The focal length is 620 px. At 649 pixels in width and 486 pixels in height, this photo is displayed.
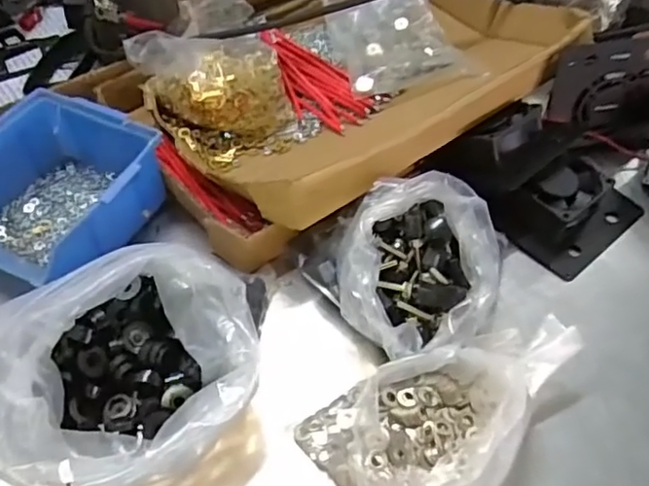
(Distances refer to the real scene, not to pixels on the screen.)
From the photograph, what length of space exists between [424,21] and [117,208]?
34.7cm

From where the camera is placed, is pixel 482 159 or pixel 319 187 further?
pixel 482 159

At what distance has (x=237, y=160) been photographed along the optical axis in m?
0.498

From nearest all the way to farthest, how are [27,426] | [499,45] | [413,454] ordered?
[27,426] → [413,454] → [499,45]

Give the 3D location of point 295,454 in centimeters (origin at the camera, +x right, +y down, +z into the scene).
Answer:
(-1.8, 12.6, 37.3)

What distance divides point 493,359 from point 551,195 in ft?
0.478

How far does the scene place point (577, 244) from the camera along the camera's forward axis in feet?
1.499

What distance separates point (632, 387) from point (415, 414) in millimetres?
136

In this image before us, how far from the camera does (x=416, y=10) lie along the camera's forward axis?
1.960 ft

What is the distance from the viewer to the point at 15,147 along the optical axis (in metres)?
0.455

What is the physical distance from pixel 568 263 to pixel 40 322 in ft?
1.123

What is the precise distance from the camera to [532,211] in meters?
0.443

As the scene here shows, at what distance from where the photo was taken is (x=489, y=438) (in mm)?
319

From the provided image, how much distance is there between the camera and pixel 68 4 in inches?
23.03

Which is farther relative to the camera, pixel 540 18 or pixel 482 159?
pixel 540 18

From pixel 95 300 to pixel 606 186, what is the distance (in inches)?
14.09

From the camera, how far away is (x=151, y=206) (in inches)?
18.04

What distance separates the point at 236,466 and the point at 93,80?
0.345m

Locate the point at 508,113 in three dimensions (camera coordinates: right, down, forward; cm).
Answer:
(13.6, -9.6, 46.7)

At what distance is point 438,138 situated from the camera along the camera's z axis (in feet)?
1.447

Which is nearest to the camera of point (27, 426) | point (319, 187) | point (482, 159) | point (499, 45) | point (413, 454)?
point (27, 426)

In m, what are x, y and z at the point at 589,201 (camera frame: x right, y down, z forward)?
(0.187, -0.030, 0.452)
